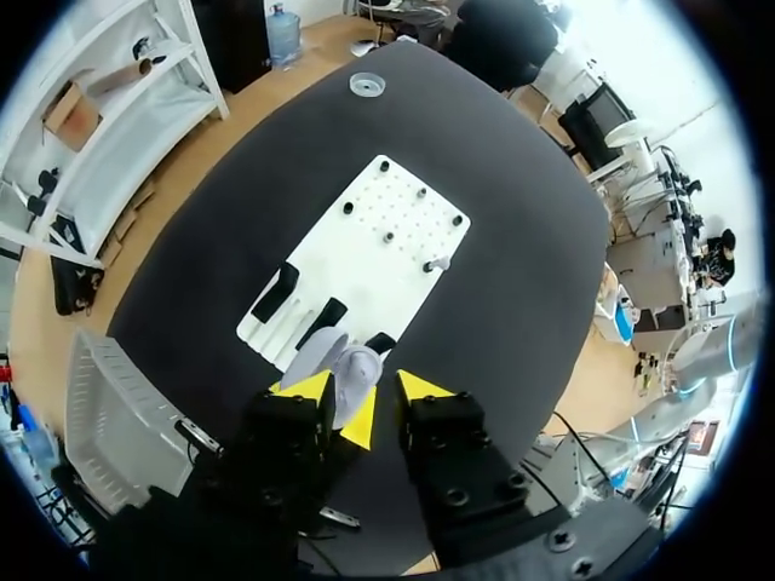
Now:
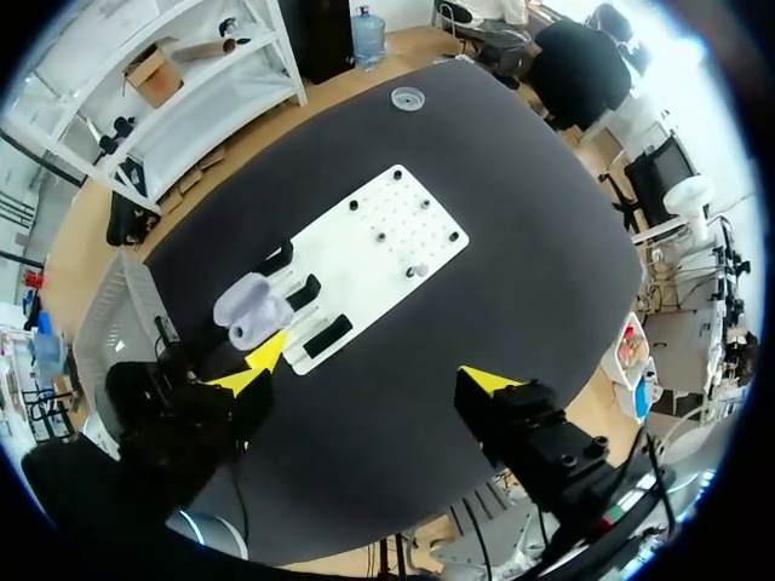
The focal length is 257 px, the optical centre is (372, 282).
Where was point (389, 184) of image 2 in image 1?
[377, 178]
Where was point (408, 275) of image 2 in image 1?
[426, 270]
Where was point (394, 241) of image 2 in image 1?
[401, 238]
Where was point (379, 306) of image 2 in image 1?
[407, 312]
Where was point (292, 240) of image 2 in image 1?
[290, 263]
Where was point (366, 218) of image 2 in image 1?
[365, 219]
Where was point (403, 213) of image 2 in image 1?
[402, 206]
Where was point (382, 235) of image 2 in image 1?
[389, 234]
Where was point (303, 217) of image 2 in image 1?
[291, 234]
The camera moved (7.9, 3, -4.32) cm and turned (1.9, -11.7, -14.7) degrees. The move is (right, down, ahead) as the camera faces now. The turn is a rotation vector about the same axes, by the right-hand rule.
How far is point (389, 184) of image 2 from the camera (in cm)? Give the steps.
Same point in image 1: (377, 178)
Lens distortion: small
With the camera's turn undone = (377, 178) rotated by (-1.9, 11.7, 14.7) degrees = (456, 196)
Parallax in x = 456 - 389 = 67 px
Pixels from centre = 456 - 372 = 84 px
Depth = (focal length * move right - pixels from centre * move ahead) / parallax = (257 * 7.9 - 84 * (-4.32)) / 67 = (2030.3 - (-362.88)) / 67 = 2393.18 / 67 = 35.7 cm
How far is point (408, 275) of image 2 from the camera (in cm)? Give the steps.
Same point in image 1: (426, 270)
Lens distortion: small
With the camera's turn undone = (426, 270) rotated by (-1.9, 11.7, 14.7) degrees = (484, 300)
Parallax in x = 484 - 408 = 76 px
Pixels from centre = 484 - 372 = 112 px
Depth = (focal length * move right - pixels from centre * move ahead) / parallax = (257 * 7.9 - 112 * (-4.32)) / 76 = (2030.3 - (-483.84)) / 76 = 2514.14 / 76 = 33.1 cm
